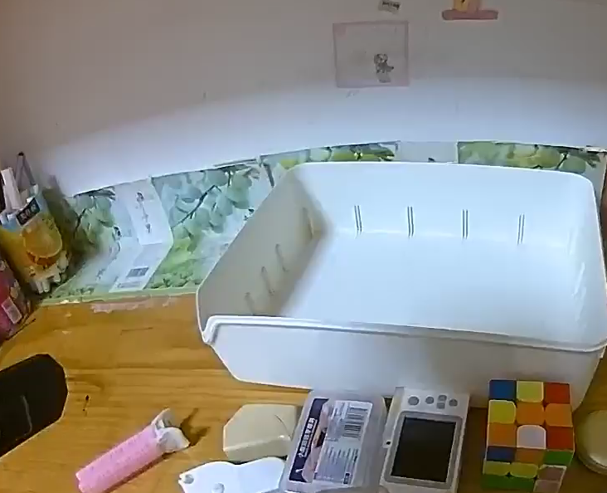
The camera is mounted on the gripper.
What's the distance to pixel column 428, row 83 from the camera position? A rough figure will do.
19in

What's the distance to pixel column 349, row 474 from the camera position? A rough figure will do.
12in

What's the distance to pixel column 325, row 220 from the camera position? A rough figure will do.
23in

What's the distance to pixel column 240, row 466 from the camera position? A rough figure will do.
13in

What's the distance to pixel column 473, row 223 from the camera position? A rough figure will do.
20in

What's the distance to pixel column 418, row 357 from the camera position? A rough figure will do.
13in

